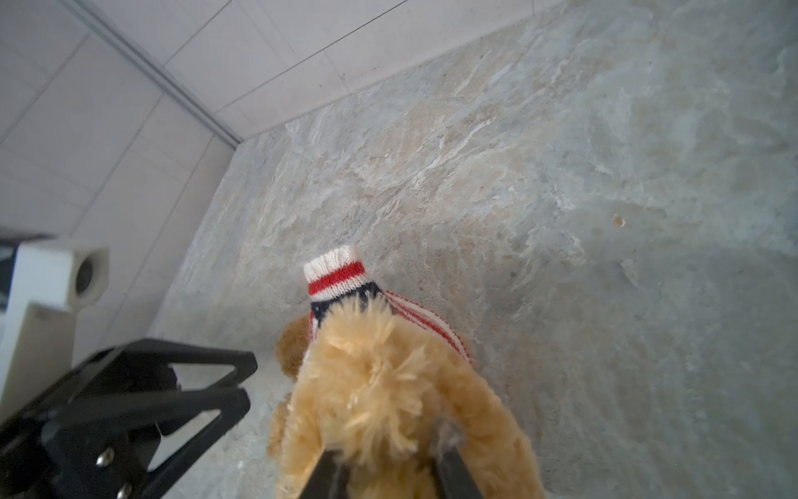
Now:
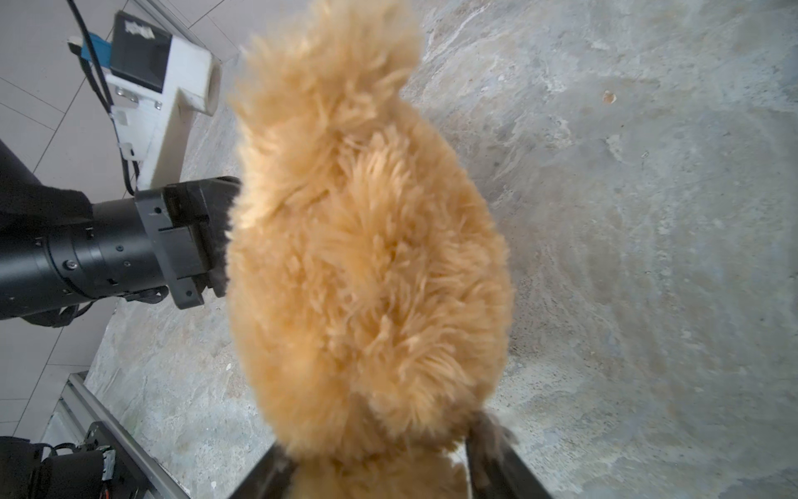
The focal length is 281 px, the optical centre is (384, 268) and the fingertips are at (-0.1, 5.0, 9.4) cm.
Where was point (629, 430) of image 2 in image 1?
out of view
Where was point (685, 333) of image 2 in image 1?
[730, 488]
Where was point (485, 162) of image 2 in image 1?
[501, 271]
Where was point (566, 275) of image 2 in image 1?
[595, 403]
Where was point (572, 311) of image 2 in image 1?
[606, 447]
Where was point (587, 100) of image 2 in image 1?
[596, 221]
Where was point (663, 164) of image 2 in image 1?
[680, 295]
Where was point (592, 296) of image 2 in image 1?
[625, 431]
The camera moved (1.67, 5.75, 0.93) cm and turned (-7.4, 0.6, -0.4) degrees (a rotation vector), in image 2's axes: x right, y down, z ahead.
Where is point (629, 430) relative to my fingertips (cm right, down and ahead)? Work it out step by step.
In image 1: out of view, so can't triangulate
Estimated depth ≈ 15.7 cm
Right of the camera ≈ 13.8 cm
Down from the camera ≈ 8.5 cm
From the fingertips = (right, down, depth) − fingertips = (13.8, 8.5, 15.7) − (-0.1, 5.0, 9.4) = (13.9, 3.5, 6.3) cm
Is that point where the fingertips would close? no
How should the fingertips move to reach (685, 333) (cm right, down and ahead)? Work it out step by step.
In image 1: (730, 488)
Lens distortion: small, but non-square pixels can throw off triangulation
Estimated depth ≈ 15.7 cm
Right of the camera ≈ 16.9 cm
Down from the camera ≈ 3.3 cm
From the fingertips = (right, down, depth) − fingertips = (16.9, 3.3, 15.7) − (-0.1, 5.0, 9.4) = (17.0, -1.7, 6.3) cm
Is that point where the fingertips would close? no
